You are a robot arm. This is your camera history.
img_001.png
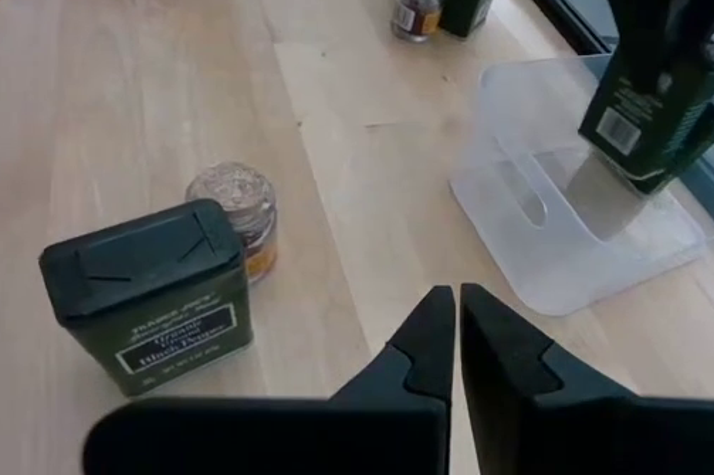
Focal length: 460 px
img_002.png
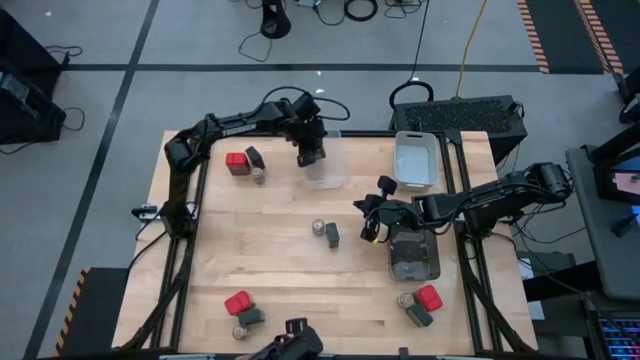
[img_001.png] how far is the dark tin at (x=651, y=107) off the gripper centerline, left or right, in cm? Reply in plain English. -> The lateral offset of the dark tin at (x=651, y=107) from the gripper fingertips is 13.5 centimetres right.
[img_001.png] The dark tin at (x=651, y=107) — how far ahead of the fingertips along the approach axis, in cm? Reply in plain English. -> Along where the gripper points, the separation between its tips and the dark tin at (x=651, y=107) is 18.6 centimetres.
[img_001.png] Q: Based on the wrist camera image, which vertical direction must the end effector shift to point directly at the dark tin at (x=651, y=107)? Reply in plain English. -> The gripper, to aim squarely at the dark tin at (x=651, y=107), must move in the image up.
